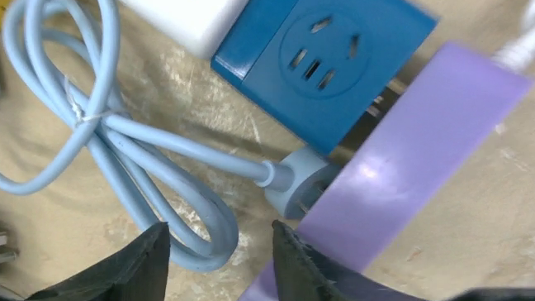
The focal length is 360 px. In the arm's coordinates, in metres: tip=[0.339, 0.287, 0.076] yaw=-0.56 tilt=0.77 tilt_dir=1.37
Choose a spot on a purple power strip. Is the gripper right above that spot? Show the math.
Purple power strip: at (462, 94)
Where the gripper would land: (224, 229)
Error right in the picture ≈ 0.085 m
Error up in the picture ≈ 0.054 m
Picture right, in the arm's axes = (cos(yaw), sin(yaw)) = (cos(-0.56), sin(-0.56)) = (0.847, -0.531)
Picture up, in the arm's axes = (-sin(yaw), cos(yaw)) = (0.531, 0.847)
Move = error right · picture right + error up · picture up = 0.085 · (0.847, -0.531) + 0.054 · (0.531, 0.847) = (0.101, 0.001) m
New position = tip + move = (0.339, 0.287) + (0.101, 0.001) = (0.440, 0.288) m
Distance to move = √(0.101² + 0.001²) = 0.101 m
Lined up (within 0.02 m)? 0.101 ≥ 0.02, so no
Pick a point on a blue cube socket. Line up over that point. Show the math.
Blue cube socket: at (327, 34)
Where the gripper would land: (224, 229)
Error right in the picture ≈ 0.040 m
Error up in the picture ≈ 0.076 m
Picture right, in the arm's axes = (cos(yaw), sin(yaw)) = (cos(-0.56), sin(-0.56)) = (0.847, -0.531)
Picture up, in the arm's axes = (-sin(yaw), cos(yaw)) = (0.531, 0.847)
Move = error right · picture right + error up · picture up = 0.040 · (0.847, -0.531) + 0.076 · (0.531, 0.847) = (0.074, 0.043) m
New position = tip + move = (0.339, 0.287) + (0.074, 0.043) = (0.413, 0.330) m
Distance to move = √(0.074² + 0.043²) = 0.086 m
Lined up before moving (within 0.02 m)? 0.086 ≥ 0.02, so no
